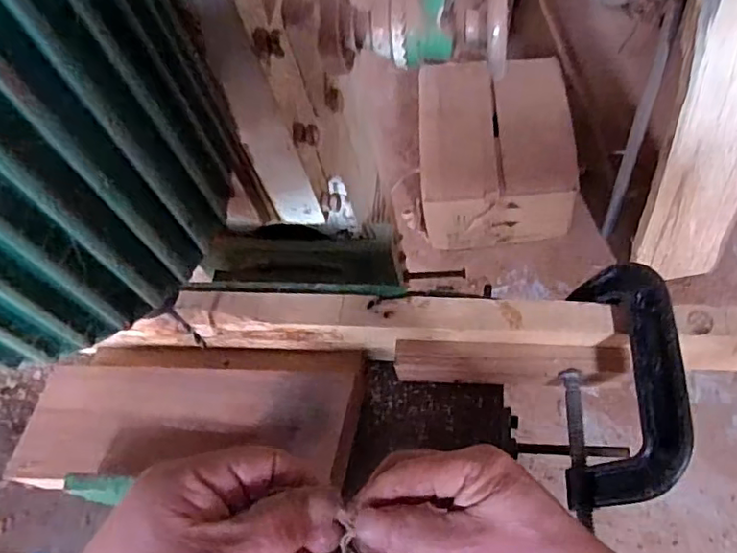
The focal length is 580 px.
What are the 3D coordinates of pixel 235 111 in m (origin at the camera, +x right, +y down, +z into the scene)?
(-0.082, -0.106, 0.411)

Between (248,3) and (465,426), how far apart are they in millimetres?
358

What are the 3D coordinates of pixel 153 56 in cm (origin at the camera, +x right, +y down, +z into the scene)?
(-8.3, -8.7, 26.1)

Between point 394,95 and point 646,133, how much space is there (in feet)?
2.853

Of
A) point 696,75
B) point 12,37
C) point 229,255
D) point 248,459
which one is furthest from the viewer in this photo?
point 696,75

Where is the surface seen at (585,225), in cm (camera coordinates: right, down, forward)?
(59.7, -13.7, 152.3)

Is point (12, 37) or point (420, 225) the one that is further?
point (420, 225)

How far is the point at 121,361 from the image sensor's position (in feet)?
1.890

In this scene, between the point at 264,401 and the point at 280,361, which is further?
the point at 280,361

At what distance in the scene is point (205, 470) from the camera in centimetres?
25.5

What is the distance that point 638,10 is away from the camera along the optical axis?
1851 mm

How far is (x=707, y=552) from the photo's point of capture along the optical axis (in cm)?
109.0

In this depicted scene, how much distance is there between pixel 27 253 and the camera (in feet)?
0.801

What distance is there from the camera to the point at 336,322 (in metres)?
0.495

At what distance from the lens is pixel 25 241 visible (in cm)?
24.1

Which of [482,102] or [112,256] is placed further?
[482,102]

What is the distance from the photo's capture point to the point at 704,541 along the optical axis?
3.613ft

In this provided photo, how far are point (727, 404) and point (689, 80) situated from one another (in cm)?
74.5

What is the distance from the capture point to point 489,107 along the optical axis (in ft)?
5.061

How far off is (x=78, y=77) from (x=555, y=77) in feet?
4.944

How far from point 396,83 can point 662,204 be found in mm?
939

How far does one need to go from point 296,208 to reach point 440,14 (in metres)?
0.183

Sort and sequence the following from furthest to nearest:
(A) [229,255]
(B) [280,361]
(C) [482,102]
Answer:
(C) [482,102] → (A) [229,255] → (B) [280,361]
